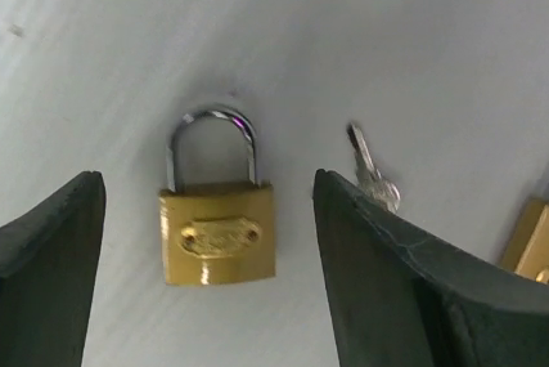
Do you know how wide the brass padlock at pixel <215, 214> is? 3.6 cm
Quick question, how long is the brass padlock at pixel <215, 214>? 5.8 cm
